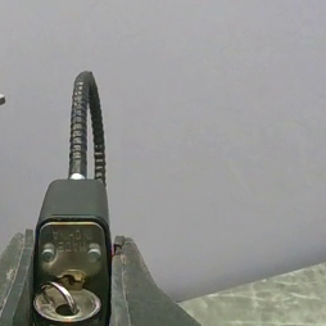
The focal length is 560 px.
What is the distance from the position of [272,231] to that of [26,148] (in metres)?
0.35

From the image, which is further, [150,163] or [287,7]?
[150,163]

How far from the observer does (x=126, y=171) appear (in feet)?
2.31

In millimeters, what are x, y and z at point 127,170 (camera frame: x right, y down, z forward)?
(-46, 9, 703)

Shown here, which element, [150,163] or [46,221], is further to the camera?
[150,163]

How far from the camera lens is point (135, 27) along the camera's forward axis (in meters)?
0.63

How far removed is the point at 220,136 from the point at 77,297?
586 mm

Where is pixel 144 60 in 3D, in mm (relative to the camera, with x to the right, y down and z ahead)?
(-23, -117, 644)

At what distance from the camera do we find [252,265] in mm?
788

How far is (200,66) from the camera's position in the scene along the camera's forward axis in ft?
2.15

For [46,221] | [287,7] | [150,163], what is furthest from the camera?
[150,163]

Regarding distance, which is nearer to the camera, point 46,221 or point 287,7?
point 46,221

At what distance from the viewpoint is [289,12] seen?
2.098ft

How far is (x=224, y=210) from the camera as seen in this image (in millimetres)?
745

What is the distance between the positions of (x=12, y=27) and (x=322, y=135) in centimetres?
39.5

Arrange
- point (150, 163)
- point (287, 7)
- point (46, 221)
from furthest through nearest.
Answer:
point (150, 163) > point (287, 7) > point (46, 221)

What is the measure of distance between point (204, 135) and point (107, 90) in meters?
0.13

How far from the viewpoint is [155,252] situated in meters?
0.76

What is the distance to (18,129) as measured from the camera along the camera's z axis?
0.66 metres

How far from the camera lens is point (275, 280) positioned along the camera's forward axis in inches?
29.59

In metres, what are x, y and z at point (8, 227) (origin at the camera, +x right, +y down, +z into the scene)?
(-0.206, 0.086, 0.721)

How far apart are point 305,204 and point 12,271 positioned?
0.68 metres
